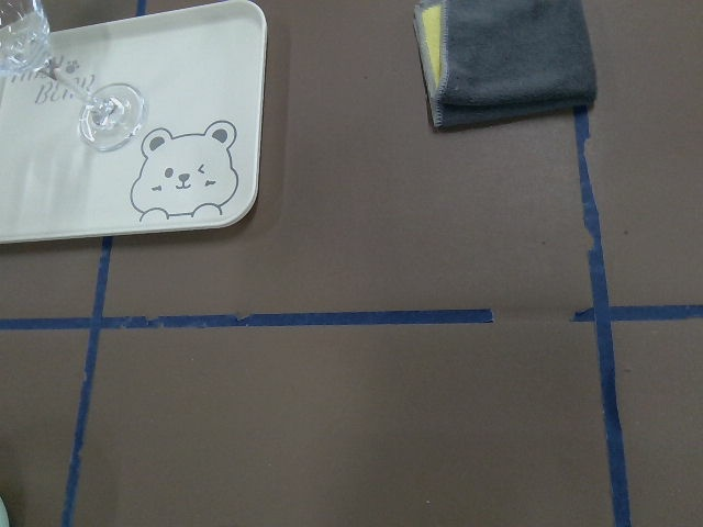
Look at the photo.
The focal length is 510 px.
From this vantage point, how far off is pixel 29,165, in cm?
49.2 cm
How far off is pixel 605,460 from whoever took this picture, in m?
0.324 m
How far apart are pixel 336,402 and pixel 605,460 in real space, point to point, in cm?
18.1 cm
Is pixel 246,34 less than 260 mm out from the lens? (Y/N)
N
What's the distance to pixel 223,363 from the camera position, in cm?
39.7 cm
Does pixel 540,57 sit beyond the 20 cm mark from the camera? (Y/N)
Y
